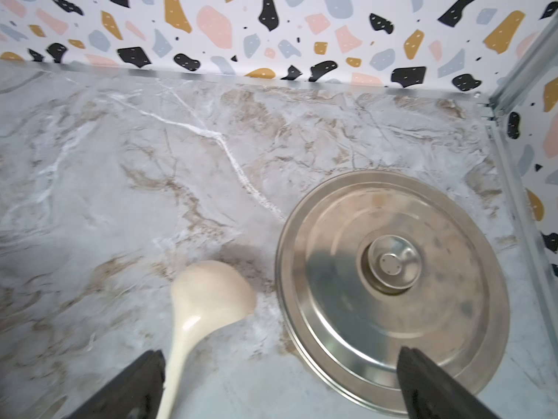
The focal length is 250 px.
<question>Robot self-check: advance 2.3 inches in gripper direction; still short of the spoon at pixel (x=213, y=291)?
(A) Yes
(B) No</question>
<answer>(A)</answer>
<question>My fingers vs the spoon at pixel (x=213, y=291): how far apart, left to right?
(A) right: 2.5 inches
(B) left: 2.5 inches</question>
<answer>(B)</answer>
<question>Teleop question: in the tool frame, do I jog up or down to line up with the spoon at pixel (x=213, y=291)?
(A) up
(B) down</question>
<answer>(B)</answer>
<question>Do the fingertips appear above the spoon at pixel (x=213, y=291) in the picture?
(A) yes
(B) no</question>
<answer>(B)</answer>
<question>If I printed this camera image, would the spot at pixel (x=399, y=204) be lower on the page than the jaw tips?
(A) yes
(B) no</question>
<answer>(B)</answer>
